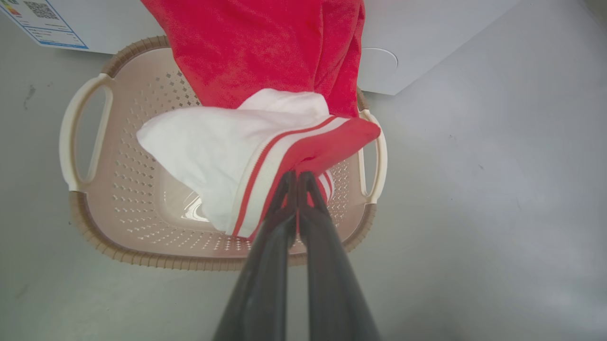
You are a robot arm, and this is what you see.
In this image, which is closer: the spot at pixel (302, 32) or the spot at pixel (215, 171)?
Closer: the spot at pixel (215, 171)

In this picture, how far from the camera is the spot at pixel (71, 174)?
194 millimeters, roughly.

What is the range offset of the spot at pixel (397, 113) behind the spot at pixel (210, 300)?
Around 161 millimeters deeper.

the depth at the spot at pixel (417, 93)?
It's about 538 millimeters away.

